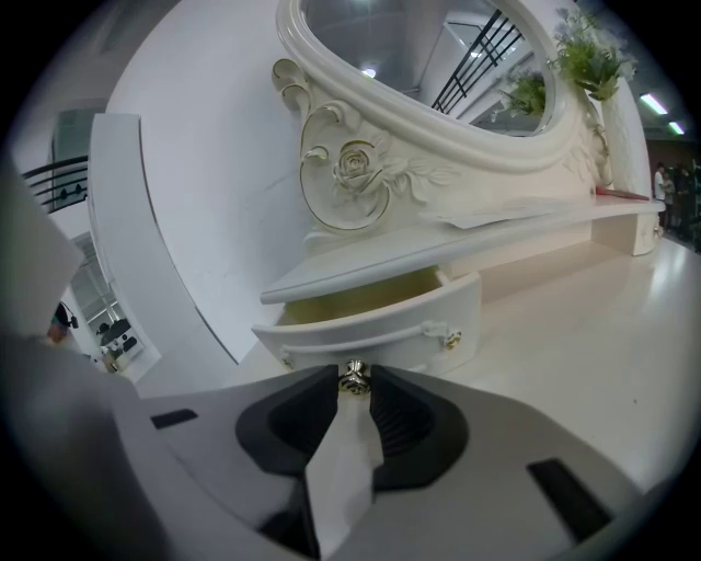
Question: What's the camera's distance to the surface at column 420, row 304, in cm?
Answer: 9.4cm, roughly.

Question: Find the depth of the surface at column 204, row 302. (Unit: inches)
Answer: Around 21.0in.

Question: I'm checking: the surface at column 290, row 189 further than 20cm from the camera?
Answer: Yes

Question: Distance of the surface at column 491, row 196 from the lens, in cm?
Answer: It's 16.9cm away.

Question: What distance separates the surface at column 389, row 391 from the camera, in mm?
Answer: Depth: 80mm.

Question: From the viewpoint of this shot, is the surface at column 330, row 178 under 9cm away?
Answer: No

